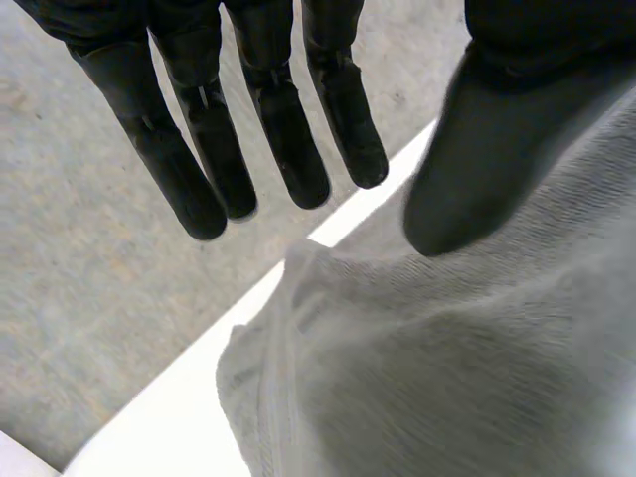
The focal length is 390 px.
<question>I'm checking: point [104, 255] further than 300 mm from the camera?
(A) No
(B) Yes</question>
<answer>B</answer>
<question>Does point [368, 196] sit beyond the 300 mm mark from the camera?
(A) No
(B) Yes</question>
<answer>B</answer>
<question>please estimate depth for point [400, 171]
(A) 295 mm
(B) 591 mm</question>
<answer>B</answer>
